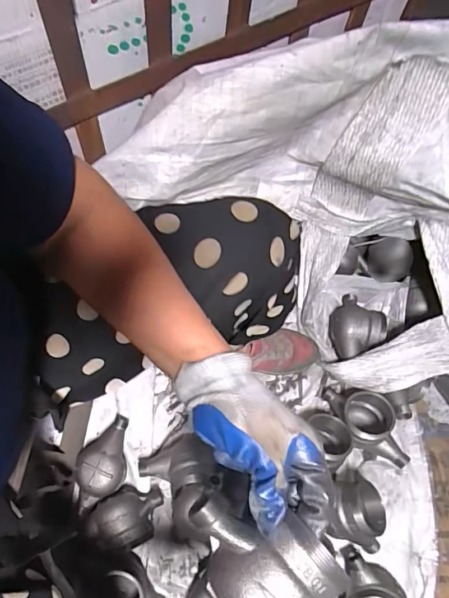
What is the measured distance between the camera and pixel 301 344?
81.8 cm

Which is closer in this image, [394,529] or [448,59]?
[448,59]

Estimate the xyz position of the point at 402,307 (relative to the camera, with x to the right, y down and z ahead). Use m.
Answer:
(0.318, 0.026, 0.858)

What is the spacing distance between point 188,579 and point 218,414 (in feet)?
1.70

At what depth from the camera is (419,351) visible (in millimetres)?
746

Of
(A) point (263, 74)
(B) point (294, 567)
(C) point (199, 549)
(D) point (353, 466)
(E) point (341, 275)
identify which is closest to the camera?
(B) point (294, 567)

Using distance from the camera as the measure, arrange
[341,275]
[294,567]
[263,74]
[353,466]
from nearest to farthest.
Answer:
[294,567]
[263,74]
[353,466]
[341,275]

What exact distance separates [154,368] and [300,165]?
0.44 metres

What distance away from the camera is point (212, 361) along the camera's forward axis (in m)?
0.31

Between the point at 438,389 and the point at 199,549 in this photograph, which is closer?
the point at 199,549

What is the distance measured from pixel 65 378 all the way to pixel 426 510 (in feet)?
2.06

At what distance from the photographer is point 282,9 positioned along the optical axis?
29.46 inches

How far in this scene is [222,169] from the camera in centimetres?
69.3

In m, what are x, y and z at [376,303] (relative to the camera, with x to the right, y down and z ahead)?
(0.277, 0.017, 0.872)

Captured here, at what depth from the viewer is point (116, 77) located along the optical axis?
2.138 feet

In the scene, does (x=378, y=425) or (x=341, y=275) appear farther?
(x=341, y=275)

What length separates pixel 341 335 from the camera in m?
0.82

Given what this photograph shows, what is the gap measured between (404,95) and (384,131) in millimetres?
48

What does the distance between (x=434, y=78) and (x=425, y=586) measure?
745 mm

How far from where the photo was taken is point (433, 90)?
654 millimetres

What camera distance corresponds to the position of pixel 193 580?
0.65 metres

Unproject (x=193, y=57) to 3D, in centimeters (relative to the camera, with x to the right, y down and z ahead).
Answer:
(-5.7, -36.4, 69.5)

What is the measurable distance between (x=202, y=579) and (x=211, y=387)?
482 millimetres
